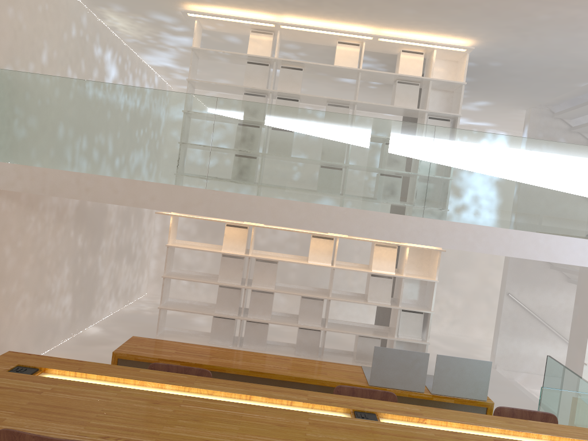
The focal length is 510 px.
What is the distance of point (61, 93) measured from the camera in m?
4.22

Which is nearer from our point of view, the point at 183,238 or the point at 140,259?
the point at 140,259

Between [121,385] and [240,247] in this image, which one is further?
[240,247]

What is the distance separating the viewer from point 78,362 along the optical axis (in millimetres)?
2253

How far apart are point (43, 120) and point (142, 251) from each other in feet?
16.3

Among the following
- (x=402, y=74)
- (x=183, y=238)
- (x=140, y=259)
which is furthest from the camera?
(x=183, y=238)

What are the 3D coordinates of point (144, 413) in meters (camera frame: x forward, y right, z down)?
(1.84, -0.54, 0.70)

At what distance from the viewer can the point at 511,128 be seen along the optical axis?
30.0 feet

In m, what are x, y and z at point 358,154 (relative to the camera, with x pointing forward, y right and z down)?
(4.21, 0.53, -0.55)

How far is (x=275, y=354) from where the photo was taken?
533 cm

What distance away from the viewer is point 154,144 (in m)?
4.23

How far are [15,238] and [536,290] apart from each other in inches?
269

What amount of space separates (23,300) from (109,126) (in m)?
2.17

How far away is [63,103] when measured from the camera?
166 inches

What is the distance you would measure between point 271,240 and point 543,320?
4.68m

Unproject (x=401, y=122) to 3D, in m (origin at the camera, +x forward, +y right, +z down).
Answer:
(4.20, 0.88, -0.81)

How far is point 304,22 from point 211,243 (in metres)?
5.20

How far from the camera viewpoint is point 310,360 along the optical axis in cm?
471

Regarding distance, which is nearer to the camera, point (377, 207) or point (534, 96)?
point (377, 207)

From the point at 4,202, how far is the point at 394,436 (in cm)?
410

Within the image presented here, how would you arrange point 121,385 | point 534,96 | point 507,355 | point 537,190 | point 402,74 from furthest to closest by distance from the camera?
1. point 507,355
2. point 534,96
3. point 402,74
4. point 537,190
5. point 121,385

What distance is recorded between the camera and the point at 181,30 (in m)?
6.03

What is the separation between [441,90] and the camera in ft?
18.3
